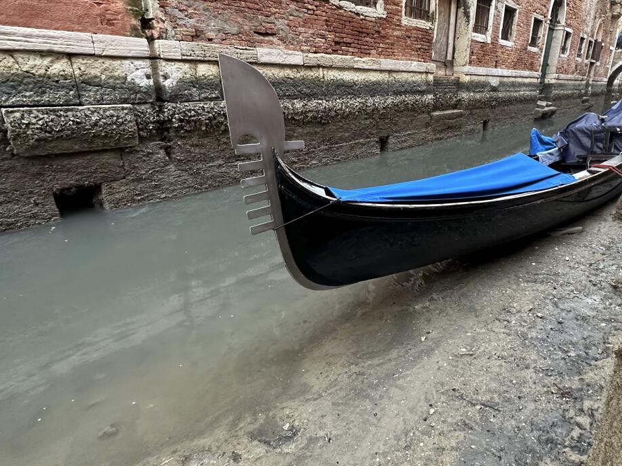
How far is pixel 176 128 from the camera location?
14.3ft

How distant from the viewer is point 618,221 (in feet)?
11.7

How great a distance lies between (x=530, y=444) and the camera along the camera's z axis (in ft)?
5.28

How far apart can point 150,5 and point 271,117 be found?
2.76 metres

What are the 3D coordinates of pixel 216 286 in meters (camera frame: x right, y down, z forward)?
(-0.68, 0.40, 3.22)

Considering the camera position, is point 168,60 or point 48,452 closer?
point 48,452

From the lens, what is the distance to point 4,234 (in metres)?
3.65

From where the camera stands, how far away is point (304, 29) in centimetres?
506

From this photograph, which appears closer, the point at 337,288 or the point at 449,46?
the point at 337,288

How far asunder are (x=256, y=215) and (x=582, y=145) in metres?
4.23

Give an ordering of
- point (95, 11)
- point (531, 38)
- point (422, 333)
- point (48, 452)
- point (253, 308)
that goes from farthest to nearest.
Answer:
point (531, 38), point (95, 11), point (253, 308), point (422, 333), point (48, 452)

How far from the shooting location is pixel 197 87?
173 inches

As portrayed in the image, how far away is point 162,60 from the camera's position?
4143 millimetres

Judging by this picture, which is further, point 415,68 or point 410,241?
point 415,68

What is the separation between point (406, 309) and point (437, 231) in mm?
597

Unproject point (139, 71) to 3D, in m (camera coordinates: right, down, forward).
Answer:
(-1.59, -1.55, 4.06)

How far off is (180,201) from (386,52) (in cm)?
408

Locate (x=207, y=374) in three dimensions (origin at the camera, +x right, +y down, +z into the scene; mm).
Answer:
(-548, 792, 2408)

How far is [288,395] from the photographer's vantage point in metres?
2.18

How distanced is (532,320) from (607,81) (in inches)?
792

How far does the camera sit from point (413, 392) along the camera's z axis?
1.99 metres

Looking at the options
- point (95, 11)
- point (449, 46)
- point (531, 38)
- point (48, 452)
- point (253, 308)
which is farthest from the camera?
point (531, 38)

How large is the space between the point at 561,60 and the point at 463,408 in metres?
14.2
